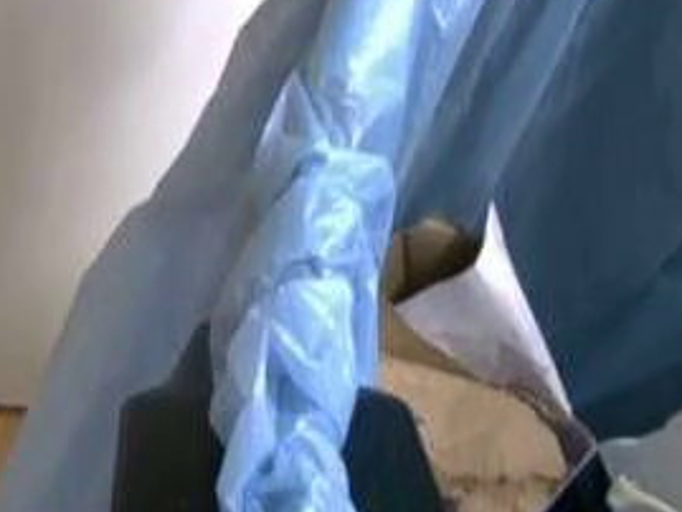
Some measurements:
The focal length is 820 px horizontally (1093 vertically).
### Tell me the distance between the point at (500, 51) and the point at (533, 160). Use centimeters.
3

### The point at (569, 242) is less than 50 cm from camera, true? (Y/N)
Y

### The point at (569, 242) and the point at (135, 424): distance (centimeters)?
16

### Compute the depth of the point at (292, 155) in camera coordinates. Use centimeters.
11

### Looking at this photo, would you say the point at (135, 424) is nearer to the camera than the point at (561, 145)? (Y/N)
Y

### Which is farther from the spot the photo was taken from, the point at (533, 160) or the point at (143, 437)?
point at (533, 160)

